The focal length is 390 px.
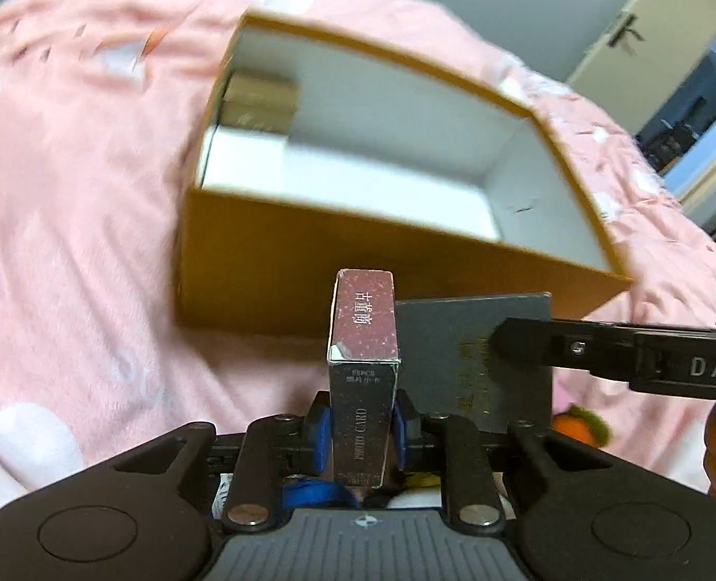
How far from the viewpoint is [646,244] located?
356 millimetres

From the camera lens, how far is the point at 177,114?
269 mm

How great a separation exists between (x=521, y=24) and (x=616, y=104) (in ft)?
2.50

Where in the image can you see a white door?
(668, 34)

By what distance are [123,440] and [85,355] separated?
0.134 ft

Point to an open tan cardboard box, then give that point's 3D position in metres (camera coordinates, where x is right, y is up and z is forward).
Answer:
(310, 276), at (-0.023, 0.007, 0.189)

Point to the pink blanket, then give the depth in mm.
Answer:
[48, 192], 168 mm

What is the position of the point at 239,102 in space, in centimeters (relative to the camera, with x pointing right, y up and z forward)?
(-9.0, 14.5, 26.6)

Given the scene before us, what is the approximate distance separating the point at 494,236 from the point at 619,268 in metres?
0.15

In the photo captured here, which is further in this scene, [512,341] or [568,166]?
[568,166]

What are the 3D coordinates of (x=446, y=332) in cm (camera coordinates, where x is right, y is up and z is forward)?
(4.0, -1.9, 17.3)

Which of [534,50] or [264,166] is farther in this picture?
[534,50]

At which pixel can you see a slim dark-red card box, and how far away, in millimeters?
[364, 354], 117 millimeters

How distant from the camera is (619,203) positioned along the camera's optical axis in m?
0.60

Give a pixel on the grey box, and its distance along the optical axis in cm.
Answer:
(447,354), 17.2 cm

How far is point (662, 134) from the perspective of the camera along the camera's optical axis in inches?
130.25

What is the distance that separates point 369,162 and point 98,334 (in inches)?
11.54

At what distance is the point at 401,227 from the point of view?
168 mm

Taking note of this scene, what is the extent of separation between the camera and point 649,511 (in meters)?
0.05

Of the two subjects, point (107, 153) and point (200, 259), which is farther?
point (107, 153)

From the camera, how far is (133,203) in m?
0.21

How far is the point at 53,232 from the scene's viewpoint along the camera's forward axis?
154 millimetres
